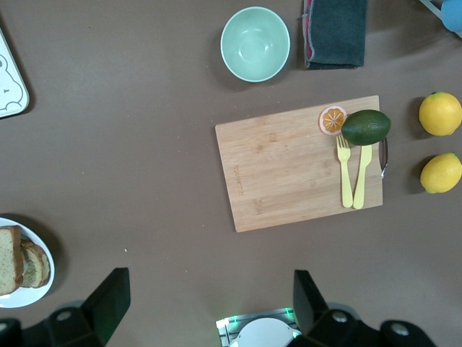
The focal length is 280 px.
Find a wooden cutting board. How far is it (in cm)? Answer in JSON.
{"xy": [281, 165], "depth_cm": 58.2}
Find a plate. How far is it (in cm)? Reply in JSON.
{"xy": [23, 296], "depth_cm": 64.0}
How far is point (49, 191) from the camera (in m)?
0.598
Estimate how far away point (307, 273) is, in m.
0.139
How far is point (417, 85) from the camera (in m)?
0.559
